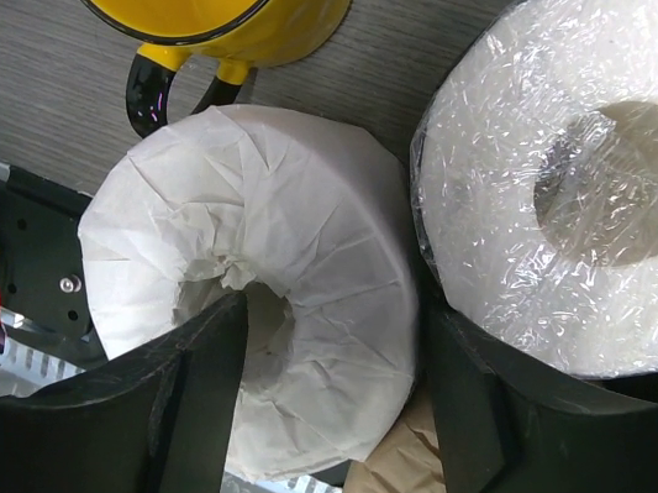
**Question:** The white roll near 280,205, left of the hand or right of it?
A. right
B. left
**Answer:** B

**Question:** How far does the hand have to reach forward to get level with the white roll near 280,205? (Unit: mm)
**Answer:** 5 mm.

